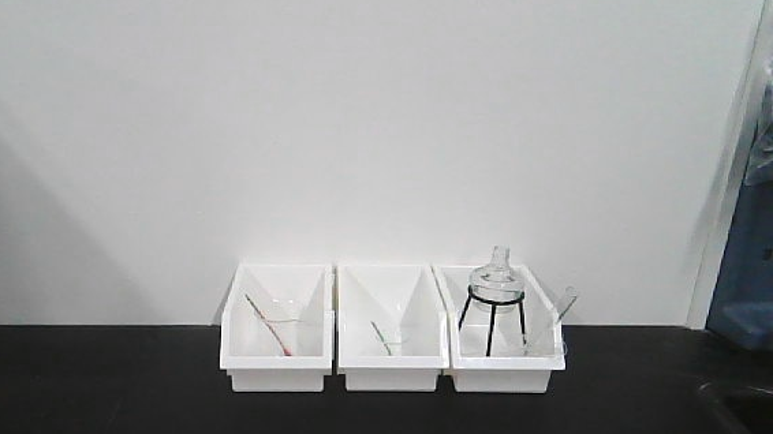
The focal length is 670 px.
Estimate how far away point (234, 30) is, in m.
0.965
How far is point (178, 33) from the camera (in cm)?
96.8
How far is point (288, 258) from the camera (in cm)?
110.4
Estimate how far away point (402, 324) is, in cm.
113.5
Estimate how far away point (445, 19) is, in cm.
95.9
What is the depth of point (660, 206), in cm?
107.8
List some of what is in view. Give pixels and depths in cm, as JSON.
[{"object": "round glass flask", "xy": [493, 292], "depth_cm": 97.2}, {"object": "red-tipped glass rod", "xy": [284, 348], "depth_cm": 106.7}, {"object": "blue equipment at right", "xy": [740, 310], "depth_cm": 107.9}, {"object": "small glass beaker in bin", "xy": [283, 311], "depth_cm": 111.8}, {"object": "black wire tripod stand", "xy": [518, 300], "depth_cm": 104.0}]
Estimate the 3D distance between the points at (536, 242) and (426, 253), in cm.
17.7
